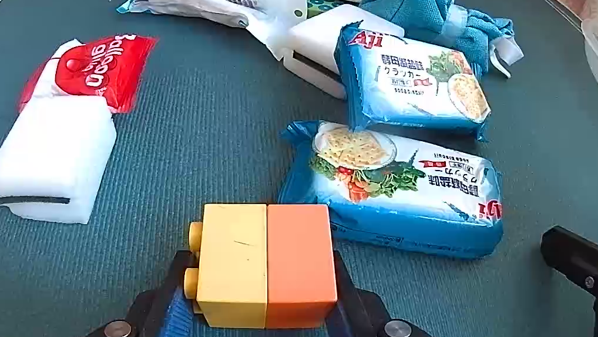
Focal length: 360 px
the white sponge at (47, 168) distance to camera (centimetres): 12.3
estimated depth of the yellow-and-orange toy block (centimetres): 10.1
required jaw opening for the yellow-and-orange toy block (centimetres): 3.8
